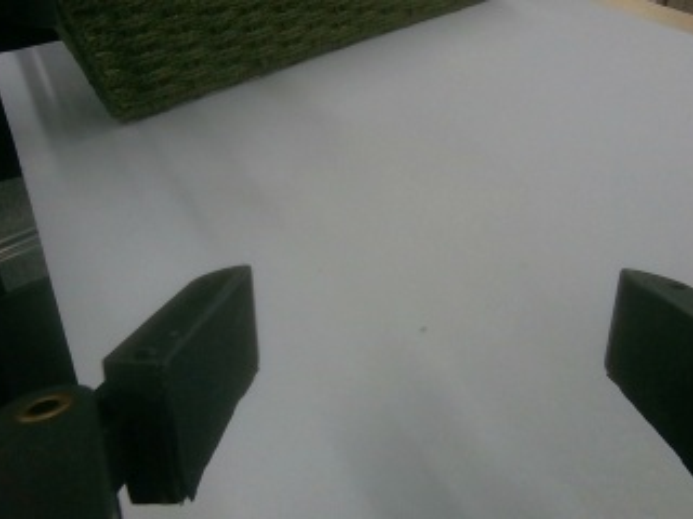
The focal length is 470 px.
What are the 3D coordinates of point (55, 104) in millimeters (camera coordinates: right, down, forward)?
(-222, -119, 381)

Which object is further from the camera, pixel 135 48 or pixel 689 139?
pixel 135 48

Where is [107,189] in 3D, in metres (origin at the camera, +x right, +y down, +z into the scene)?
(-0.145, -0.043, 0.301)

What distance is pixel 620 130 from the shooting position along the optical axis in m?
0.29

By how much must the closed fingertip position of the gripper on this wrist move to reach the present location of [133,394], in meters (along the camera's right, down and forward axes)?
(-0.049, 0.012, -0.043)

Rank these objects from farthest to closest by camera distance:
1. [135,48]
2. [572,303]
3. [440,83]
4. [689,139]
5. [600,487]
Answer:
1. [440,83]
2. [135,48]
3. [689,139]
4. [572,303]
5. [600,487]

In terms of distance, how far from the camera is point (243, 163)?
30.6 centimetres

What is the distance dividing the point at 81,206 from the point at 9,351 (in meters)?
0.11

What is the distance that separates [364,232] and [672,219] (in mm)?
163

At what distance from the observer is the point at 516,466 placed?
163 millimetres

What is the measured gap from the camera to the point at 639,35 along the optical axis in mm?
377

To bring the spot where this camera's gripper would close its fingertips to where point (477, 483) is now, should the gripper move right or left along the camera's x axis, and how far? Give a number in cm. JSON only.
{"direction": "right", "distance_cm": 2.7}

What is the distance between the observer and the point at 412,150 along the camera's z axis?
0.975ft

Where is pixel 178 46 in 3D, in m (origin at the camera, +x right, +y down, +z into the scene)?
(-0.116, -0.149, 0.339)

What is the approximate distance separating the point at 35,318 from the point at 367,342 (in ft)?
0.89

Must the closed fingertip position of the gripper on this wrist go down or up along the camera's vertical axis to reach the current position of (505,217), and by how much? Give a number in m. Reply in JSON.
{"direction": "up", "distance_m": 0.029}

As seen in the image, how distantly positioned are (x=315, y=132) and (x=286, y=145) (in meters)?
0.02

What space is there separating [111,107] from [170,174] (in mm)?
83

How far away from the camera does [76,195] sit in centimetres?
30.0

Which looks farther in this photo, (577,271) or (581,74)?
(581,74)

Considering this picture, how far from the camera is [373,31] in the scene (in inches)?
16.13

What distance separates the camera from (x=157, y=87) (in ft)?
1.14

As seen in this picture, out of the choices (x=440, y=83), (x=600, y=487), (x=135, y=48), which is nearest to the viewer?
(x=600, y=487)

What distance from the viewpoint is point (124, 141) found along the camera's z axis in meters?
0.34

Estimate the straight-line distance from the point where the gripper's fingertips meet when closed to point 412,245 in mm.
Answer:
132

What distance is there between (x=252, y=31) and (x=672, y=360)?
362 mm

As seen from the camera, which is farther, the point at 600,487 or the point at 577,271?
the point at 577,271
